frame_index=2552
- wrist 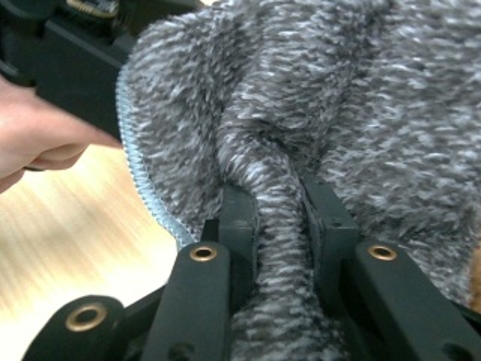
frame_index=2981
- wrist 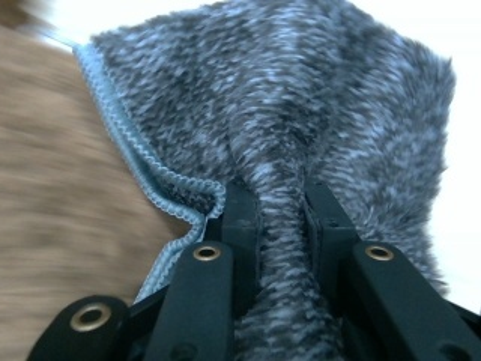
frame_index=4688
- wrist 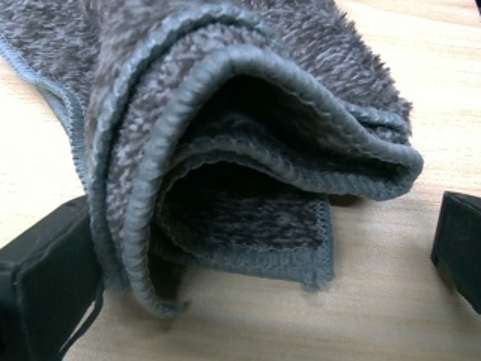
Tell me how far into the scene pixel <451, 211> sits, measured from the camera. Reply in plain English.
Somewhere near 7.7 cm.
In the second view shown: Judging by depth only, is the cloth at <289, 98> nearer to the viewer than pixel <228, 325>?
no
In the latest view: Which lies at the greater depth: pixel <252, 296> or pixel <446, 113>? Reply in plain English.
The more distant is pixel <446, 113>.
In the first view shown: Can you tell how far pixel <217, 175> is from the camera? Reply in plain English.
About 9.6 cm from the camera.
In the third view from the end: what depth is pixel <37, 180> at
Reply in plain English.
Its depth is about 25.1 cm.
